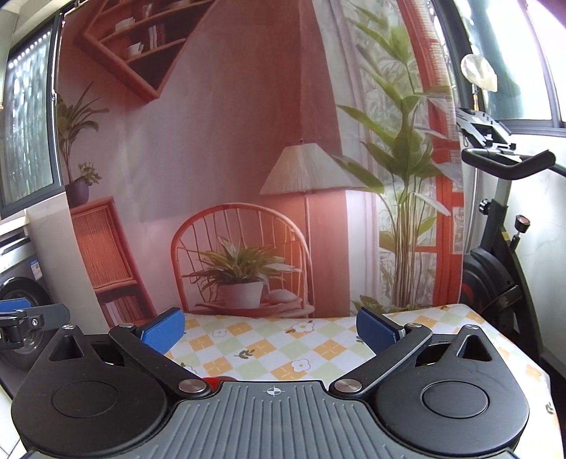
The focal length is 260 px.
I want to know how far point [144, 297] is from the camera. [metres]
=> Point [144, 297] is at a depth of 0.813 m.
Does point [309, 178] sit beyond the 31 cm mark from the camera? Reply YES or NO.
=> YES
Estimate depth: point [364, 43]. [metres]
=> Looking through the camera, point [364, 43] is about 0.524 m away.
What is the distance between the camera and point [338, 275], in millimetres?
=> Looking through the camera, point [338, 275] is about 752 mm away.
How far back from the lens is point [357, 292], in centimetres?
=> The range from the camera to point [357, 292] is 76.1 cm.
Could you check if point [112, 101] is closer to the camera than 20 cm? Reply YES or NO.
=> NO
